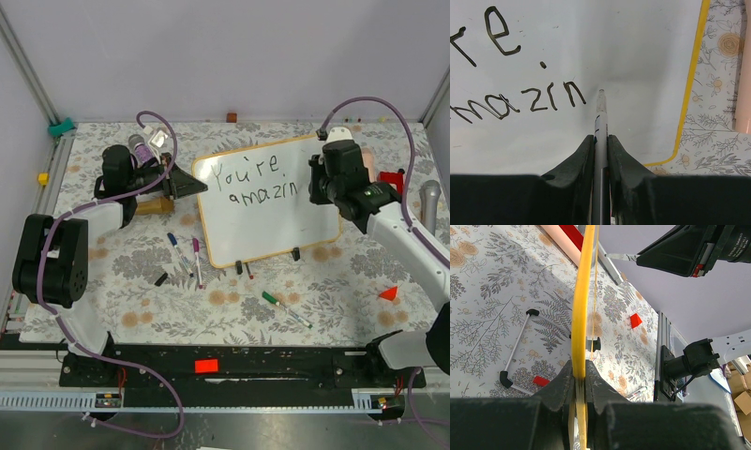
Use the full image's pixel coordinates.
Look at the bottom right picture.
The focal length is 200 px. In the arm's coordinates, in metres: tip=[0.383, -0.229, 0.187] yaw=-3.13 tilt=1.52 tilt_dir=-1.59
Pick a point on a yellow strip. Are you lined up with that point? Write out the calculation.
Yellow strip: at (582, 309)
Where the gripper would land, going straight down: (496, 417)
Error right in the image ≈ -0.038 m (as if seen from straight overhead; perspective puts the point's pixel right of the landing spot)
Error up in the image ≈ -0.008 m (as if seen from straight overhead; perspective puts the point's pixel above the landing spot)
Image right, in the arm's axes = (cos(yaw), sin(yaw)) = (cos(-3.13), sin(-3.13)) = (-1.000, -0.012)
Image up, in the arm's axes = (-sin(yaw), cos(yaw)) = (0.012, -1.000)
Move = error right * image right + error up * image up = -0.038 * (-1.000, -0.012) + (-0.008) * (0.012, -1.000) = (0.038, 0.008) m
Goal = tip + move = (0.383, -0.229) + (0.038, 0.008) = (0.421, -0.221) m
Length of the move = sqrt(0.038^2 + 0.008^2) = 0.039 m
Lined up (within 0.02 m)? 0.039 >= 0.02, so no
